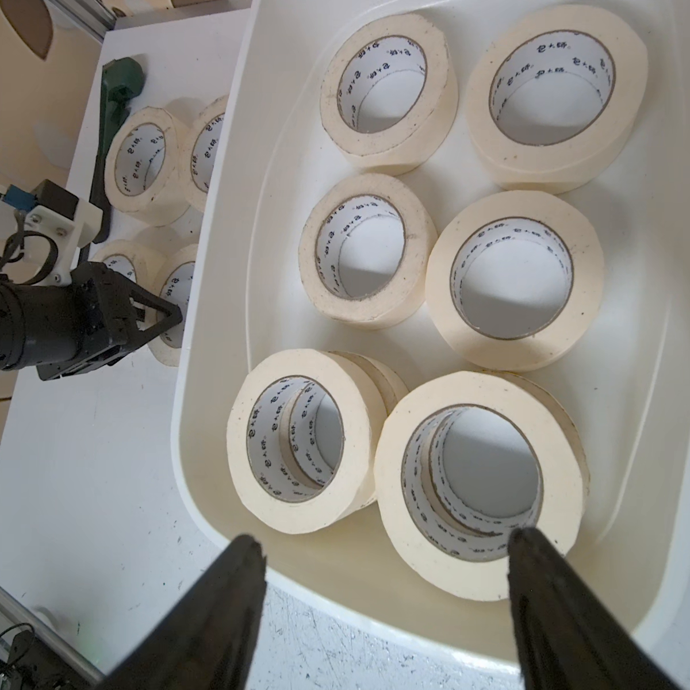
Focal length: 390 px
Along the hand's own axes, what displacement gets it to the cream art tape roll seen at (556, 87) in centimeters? 13.7cm to the right, then 11.7cm up, then 28.9cm forward.
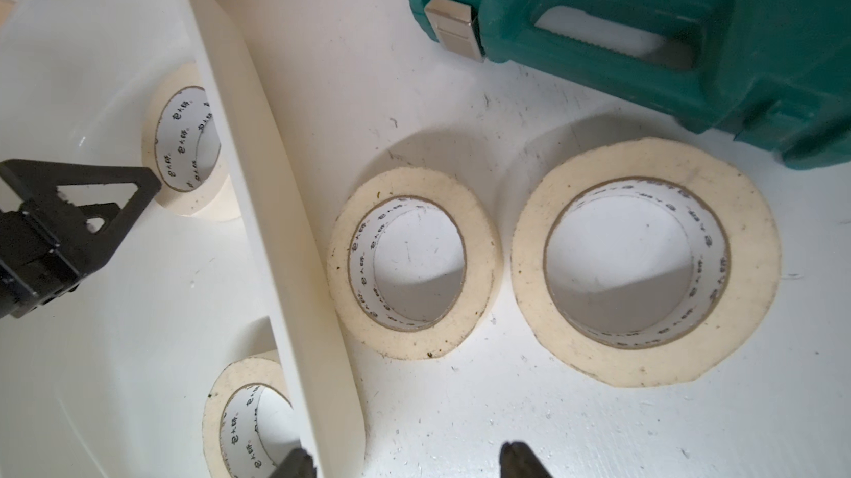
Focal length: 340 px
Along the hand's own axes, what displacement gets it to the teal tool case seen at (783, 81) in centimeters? 15.7cm to the right, then 9.1cm up, then 9.8cm forward.
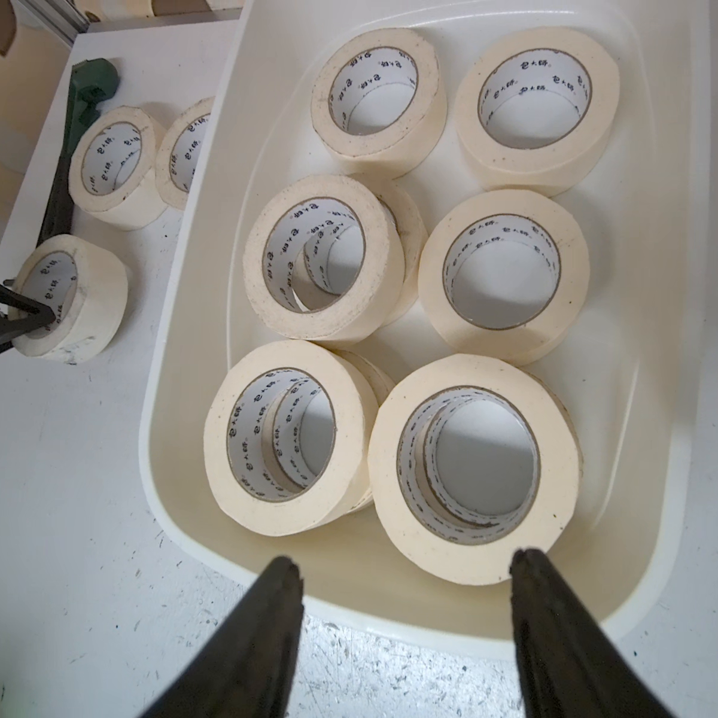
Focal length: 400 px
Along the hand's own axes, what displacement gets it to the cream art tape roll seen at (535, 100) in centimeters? 11.4cm to the right, then 11.4cm up, then 33.0cm forward.
